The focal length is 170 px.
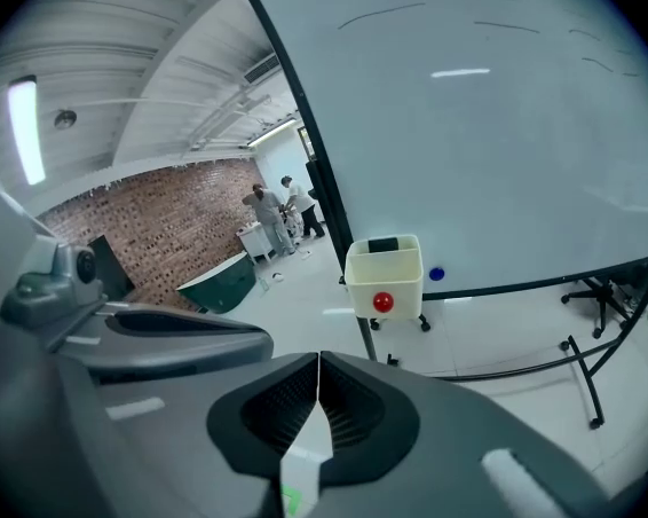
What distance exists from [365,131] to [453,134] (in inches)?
5.27

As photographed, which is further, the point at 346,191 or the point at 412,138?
the point at 346,191

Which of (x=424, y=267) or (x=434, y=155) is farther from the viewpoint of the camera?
(x=424, y=267)

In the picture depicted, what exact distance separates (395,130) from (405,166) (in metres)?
0.059

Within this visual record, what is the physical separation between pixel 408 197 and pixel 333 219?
13.5 centimetres

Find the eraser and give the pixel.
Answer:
(381,245)

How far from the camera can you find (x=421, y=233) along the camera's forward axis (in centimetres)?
28.0

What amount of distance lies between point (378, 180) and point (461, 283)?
0.834 feet

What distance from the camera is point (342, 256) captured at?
1.142 feet

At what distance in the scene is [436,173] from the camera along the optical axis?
0.751 feet

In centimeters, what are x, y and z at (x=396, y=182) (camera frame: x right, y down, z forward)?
(11.8, -12.4, 26.0)

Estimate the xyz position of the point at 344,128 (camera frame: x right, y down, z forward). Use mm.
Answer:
(34, -211, 245)

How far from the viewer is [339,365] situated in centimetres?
8.2

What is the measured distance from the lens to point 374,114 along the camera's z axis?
0.720 ft

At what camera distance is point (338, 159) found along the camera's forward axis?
272mm

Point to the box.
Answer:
(384, 276)

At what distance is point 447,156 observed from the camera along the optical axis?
211 millimetres

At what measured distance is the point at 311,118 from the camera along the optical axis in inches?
9.77
